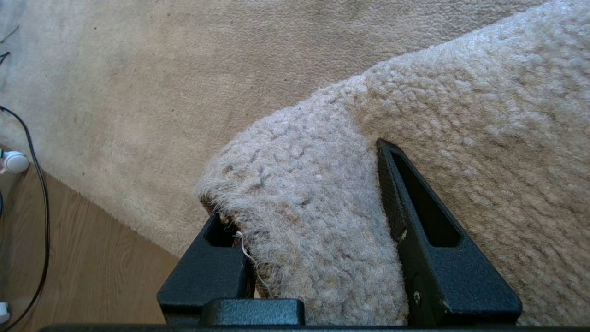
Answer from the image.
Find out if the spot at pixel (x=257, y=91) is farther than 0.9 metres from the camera nope
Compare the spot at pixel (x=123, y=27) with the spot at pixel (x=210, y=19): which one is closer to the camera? the spot at pixel (x=210, y=19)
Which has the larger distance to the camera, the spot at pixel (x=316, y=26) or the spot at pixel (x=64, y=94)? the spot at pixel (x=64, y=94)
